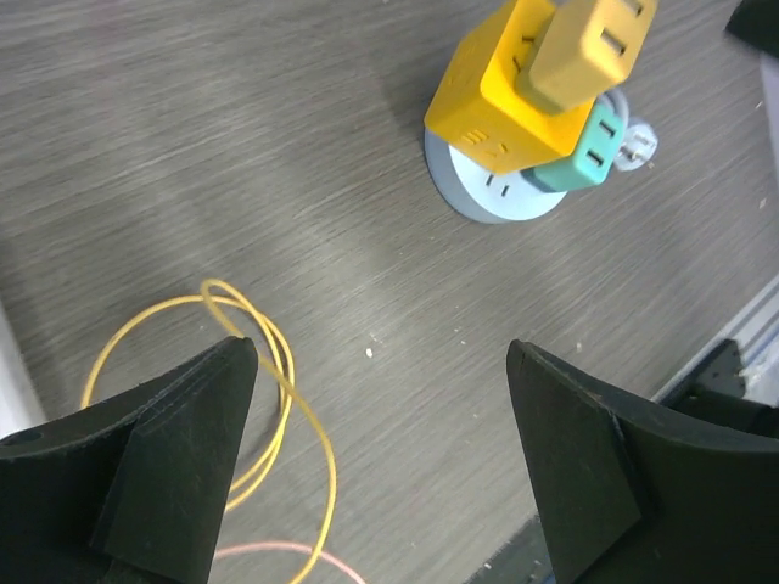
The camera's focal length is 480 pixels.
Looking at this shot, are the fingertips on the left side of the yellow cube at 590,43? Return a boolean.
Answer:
true
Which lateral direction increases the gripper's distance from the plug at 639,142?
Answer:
left
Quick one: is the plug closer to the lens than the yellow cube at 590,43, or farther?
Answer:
farther
